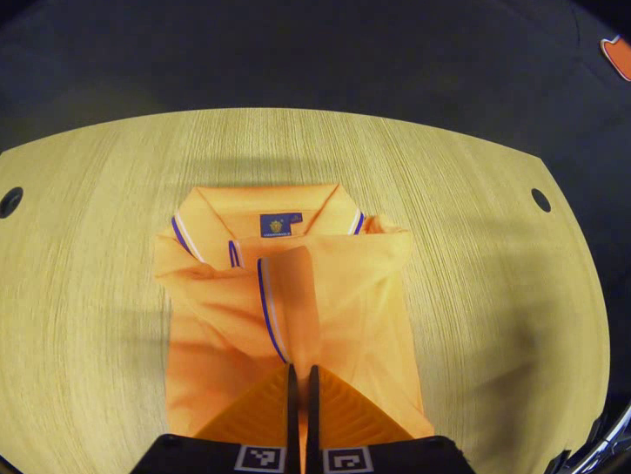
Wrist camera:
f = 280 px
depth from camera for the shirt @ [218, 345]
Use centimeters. 19.2 centimeters
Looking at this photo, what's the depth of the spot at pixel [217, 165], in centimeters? 29.7 centimeters
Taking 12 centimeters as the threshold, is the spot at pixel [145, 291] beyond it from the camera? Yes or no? Yes
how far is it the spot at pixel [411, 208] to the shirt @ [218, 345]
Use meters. 0.255 meters
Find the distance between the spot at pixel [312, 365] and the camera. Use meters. 0.144 meters
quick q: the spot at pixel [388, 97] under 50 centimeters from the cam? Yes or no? Yes
